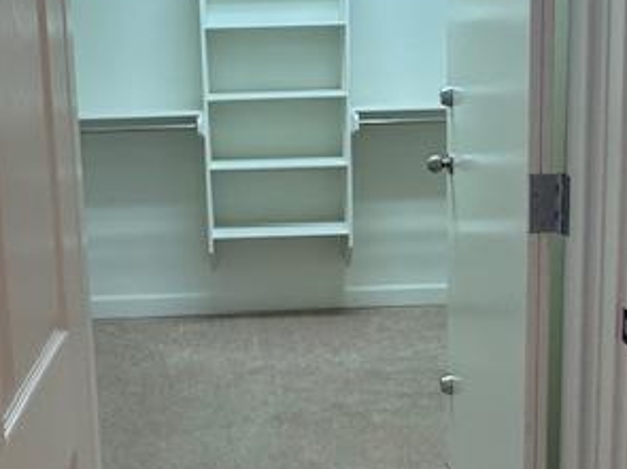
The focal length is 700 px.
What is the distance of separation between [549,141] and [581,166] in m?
0.12

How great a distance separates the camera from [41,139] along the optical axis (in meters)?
0.89

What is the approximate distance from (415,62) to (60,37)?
8.54ft

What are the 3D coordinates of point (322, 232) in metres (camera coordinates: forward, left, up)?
(3.38, -0.03, 0.02)

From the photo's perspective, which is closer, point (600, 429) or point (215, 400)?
point (600, 429)

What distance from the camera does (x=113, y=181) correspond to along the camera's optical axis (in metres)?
3.42

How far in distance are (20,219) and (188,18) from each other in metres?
2.65

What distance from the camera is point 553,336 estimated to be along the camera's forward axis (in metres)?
1.59

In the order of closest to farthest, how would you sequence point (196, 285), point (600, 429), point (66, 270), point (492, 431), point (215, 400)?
point (66, 270), point (600, 429), point (492, 431), point (215, 400), point (196, 285)

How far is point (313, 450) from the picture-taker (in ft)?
8.33

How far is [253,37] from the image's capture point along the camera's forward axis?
128 inches

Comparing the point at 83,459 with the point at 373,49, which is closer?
the point at 83,459

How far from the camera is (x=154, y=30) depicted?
323cm

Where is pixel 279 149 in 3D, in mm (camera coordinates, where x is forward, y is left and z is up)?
(3431, 173, 428)

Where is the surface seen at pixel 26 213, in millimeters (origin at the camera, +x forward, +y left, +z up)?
(821, 344, 27)

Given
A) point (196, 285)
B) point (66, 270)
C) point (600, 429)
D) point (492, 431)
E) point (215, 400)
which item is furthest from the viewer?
point (196, 285)

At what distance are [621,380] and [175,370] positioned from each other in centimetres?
218

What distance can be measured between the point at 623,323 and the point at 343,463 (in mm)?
1460

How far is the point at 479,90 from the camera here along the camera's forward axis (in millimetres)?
1705

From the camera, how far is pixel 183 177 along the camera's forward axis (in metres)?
3.46

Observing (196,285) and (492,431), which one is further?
(196,285)

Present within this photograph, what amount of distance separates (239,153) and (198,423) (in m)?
1.30

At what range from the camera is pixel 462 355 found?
6.78ft
